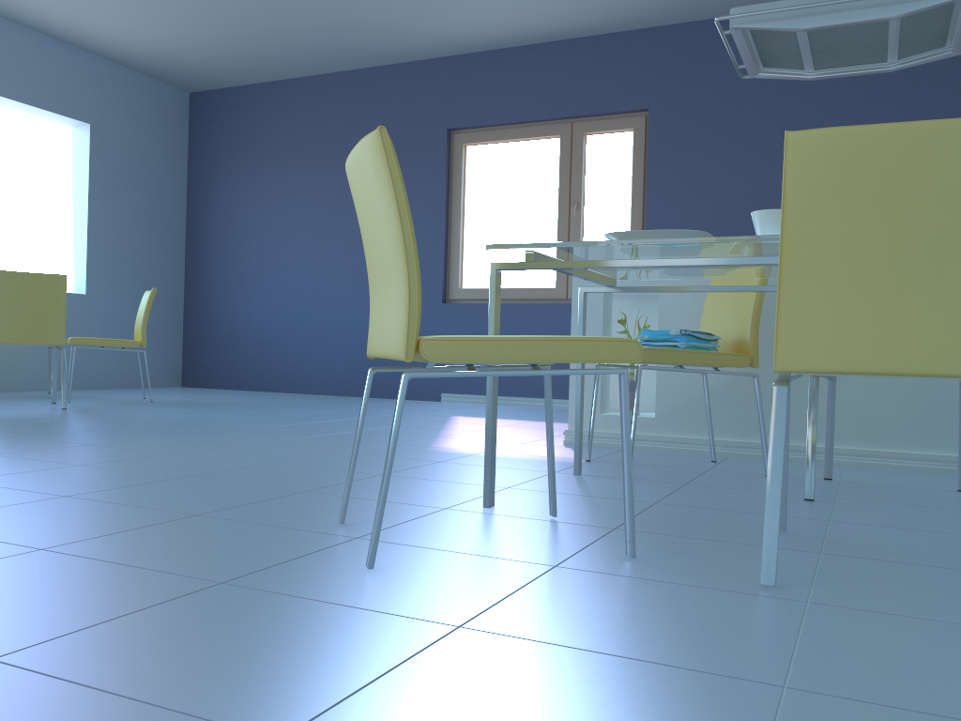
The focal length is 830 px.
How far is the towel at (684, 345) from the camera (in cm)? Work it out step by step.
Edges: (641, 344), (719, 347)
Actual size ≈ 24.5 cm
Apparent size = √((719 − 641)² + (347 − 344)²) = 78 px
Depth = focal length × actual size ÷ apparent size = 830 × 24.5 ÷ 78 = 260.7 cm
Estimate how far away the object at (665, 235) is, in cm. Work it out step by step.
Edges: (605, 236), (708, 233)
Actual size ≈ 22.4 cm
Apparent size = √((708 − 605)² + (236 − 233)²) = 103 px
Depth = focal length × actual size ÷ apparent size = 830 × 22.4 ÷ 103 = 180.5 cm
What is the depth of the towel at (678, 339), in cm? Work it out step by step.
Edges: (638, 338), (718, 340)
Actual size ≈ 25.4 cm
Apparent size = √((718 − 638)² + (340 − 338)²) = 80 px
Depth = focal length × actual size ÷ apparent size = 830 × 25.4 ÷ 80 = 263.5 cm
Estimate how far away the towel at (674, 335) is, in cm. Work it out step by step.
Edges: (640, 334), (719, 336)
Actual size ≈ 25.1 cm
Apparent size = √((719 − 640)² + (336 − 334)²) = 79 px
Depth = focal length × actual size ÷ apparent size = 830 × 25.1 ÷ 79 = 263.7 cm
